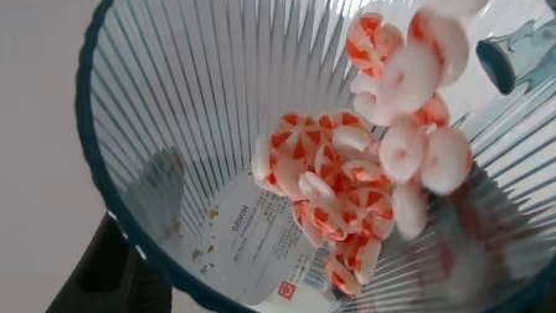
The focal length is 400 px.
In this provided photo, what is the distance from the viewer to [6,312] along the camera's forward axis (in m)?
0.574

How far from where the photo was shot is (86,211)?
61.6cm

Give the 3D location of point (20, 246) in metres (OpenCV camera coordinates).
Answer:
(-0.391, 0.137, 0.590)

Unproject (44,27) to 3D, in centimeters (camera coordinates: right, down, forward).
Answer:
(-38.0, -20.8, 65.0)

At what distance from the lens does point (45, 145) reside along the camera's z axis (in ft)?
2.033

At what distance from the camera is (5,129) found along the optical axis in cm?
61.2

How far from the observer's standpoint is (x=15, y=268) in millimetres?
584

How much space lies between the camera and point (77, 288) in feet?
0.240

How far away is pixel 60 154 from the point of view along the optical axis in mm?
622

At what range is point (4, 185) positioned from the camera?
0.599m

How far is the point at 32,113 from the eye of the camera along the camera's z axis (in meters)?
0.624

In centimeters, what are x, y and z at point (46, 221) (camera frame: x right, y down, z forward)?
(-35.7, 10.0, 60.3)
